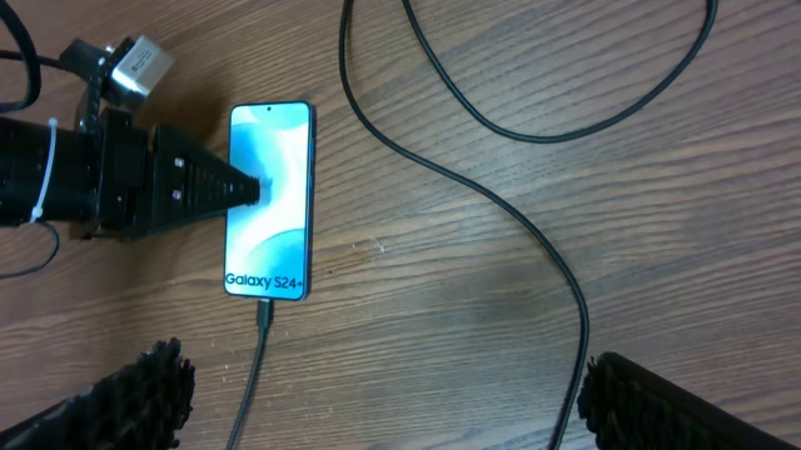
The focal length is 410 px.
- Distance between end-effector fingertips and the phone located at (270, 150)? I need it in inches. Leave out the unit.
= 10.6
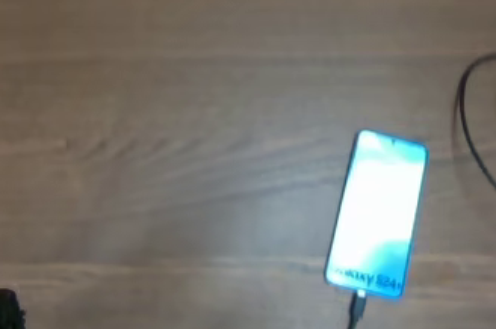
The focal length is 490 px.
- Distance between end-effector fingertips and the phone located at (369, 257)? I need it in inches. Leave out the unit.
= 15.7
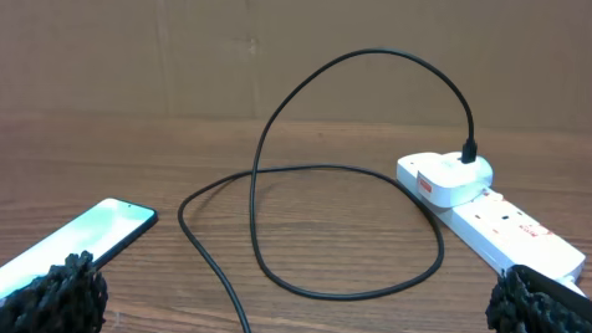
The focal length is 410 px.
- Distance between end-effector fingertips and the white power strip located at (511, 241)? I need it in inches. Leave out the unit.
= 12.0
